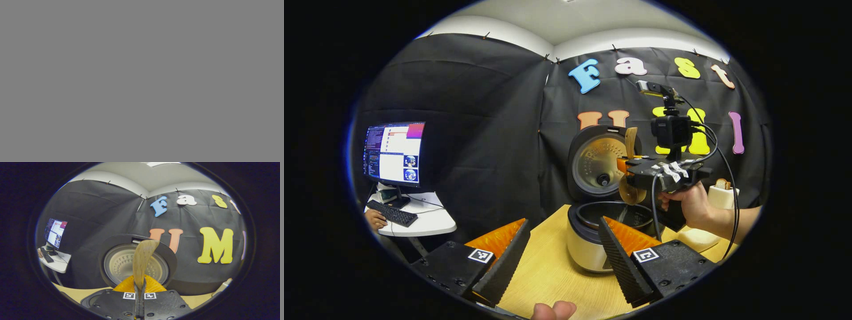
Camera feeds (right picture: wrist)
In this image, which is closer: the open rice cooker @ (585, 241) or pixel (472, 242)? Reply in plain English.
The nearer one is pixel (472, 242).
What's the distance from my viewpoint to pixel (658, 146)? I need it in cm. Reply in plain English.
I'd say 60.0 cm.
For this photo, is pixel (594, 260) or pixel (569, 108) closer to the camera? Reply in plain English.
Pixel (594, 260) is closest.
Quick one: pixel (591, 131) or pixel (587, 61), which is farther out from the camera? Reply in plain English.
Farther: pixel (587, 61)
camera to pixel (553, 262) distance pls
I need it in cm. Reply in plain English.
Roughly 28.8 cm from the viewpoint.
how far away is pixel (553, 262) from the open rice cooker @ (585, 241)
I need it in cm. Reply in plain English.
Around 18.1 cm.
